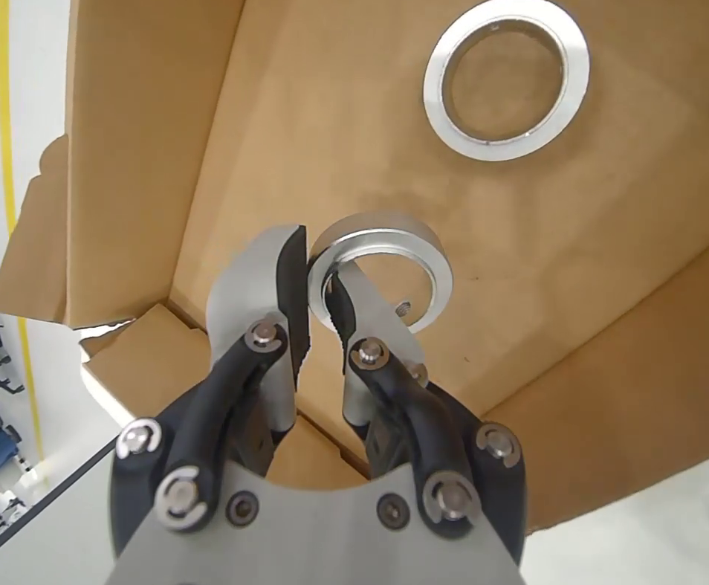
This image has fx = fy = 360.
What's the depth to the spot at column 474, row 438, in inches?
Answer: ~3.1 inches
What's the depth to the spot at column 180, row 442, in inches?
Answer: ~2.7 inches
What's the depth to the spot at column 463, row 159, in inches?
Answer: ~5.3 inches
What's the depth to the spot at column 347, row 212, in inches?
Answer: ~6.5 inches
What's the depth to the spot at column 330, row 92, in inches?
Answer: ~5.6 inches
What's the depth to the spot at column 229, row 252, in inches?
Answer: ~8.2 inches
